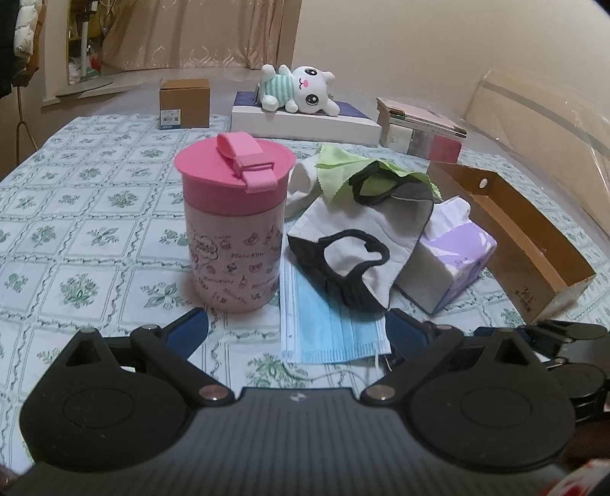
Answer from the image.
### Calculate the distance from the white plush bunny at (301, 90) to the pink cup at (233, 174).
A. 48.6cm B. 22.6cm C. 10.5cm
A.

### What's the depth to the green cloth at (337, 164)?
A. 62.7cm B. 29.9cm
B.

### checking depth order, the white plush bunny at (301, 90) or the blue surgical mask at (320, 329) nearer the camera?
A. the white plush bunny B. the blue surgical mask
B.

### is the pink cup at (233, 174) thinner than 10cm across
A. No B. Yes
B.

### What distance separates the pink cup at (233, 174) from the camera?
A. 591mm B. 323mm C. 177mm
C.

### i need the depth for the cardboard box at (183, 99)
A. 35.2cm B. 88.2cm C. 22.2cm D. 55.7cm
D.

